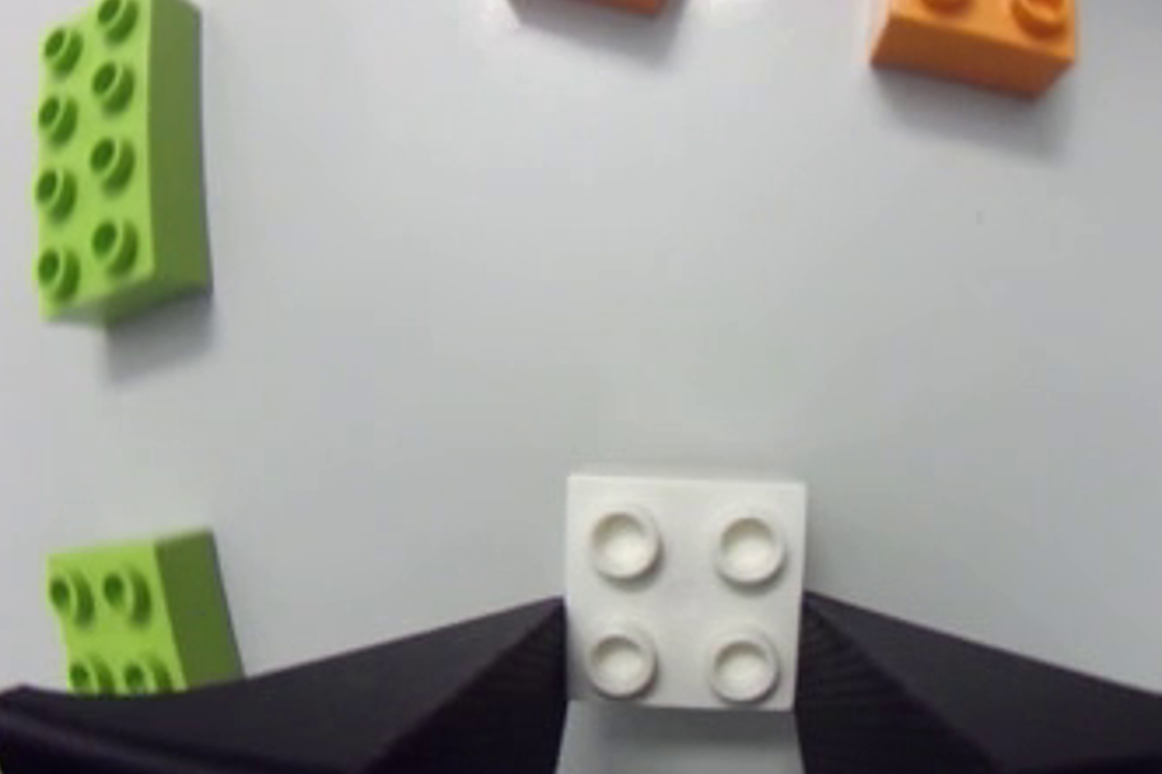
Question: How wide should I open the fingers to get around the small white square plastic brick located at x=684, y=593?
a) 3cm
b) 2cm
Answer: a

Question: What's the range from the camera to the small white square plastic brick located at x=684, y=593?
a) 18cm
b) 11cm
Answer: b

